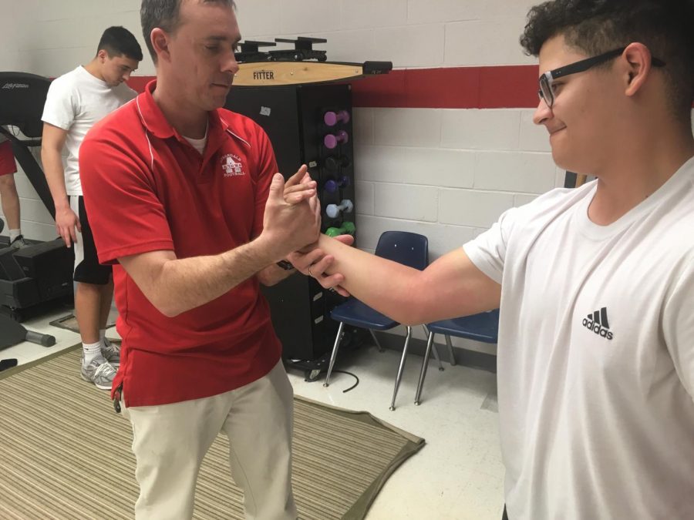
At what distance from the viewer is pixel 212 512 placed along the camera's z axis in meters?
2.12

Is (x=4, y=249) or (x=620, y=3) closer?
(x=620, y=3)

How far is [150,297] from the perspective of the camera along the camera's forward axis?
1264mm

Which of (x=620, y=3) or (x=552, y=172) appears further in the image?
(x=552, y=172)

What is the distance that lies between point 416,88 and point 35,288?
294 cm

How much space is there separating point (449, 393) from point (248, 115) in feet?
6.02

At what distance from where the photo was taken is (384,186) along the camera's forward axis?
3.16 m

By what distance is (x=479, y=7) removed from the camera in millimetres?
2627

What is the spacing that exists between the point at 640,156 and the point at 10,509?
8.30ft

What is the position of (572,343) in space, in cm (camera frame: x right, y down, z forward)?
(37, 14, 87)

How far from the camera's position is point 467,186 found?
291 cm

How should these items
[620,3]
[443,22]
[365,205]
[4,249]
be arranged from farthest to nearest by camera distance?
[4,249] → [365,205] → [443,22] → [620,3]

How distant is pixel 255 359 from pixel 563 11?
1135 mm

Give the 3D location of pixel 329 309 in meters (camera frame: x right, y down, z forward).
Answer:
(-0.10, 0.29, 3.13)

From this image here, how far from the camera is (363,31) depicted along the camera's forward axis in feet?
9.72

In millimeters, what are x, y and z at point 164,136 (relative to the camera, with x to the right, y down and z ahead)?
(-455, -308, 1341)

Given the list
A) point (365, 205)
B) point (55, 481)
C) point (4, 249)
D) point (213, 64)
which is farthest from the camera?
point (4, 249)

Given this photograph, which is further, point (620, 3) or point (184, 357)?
point (184, 357)

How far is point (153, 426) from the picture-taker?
1.41 m

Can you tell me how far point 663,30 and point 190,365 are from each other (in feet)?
4.09

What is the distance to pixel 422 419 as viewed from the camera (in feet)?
8.79

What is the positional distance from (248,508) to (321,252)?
32.0 inches

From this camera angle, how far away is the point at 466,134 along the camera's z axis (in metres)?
2.85
